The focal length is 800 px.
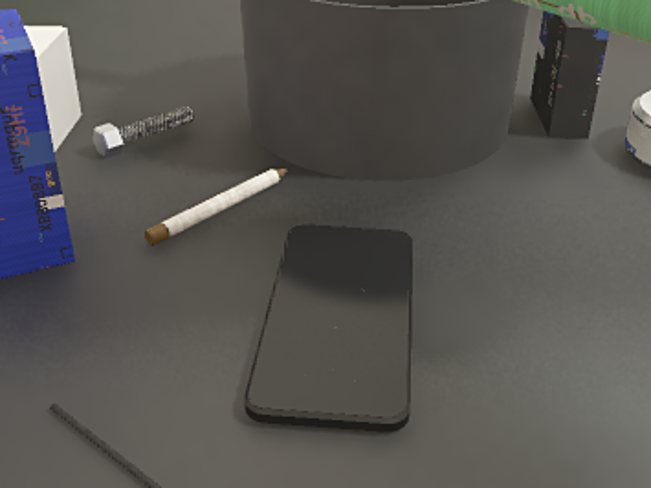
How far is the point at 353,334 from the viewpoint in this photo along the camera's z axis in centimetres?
37.9

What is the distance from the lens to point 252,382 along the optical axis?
35.2cm

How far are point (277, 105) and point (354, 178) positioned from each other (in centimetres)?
7.0

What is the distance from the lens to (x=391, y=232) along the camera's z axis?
0.452m

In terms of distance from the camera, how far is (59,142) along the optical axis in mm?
555

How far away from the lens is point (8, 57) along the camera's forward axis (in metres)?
0.369

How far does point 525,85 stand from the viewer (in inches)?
25.69

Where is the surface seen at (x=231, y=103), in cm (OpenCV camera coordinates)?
(-7.2, -10.9, 61.7)

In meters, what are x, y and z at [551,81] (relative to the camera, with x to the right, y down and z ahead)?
(0.162, -0.117, 0.565)

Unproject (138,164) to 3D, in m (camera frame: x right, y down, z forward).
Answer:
(-0.125, -0.053, 0.534)

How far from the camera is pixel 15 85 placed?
377mm

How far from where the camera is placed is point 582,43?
0.531 metres

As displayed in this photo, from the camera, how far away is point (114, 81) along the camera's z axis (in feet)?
2.135
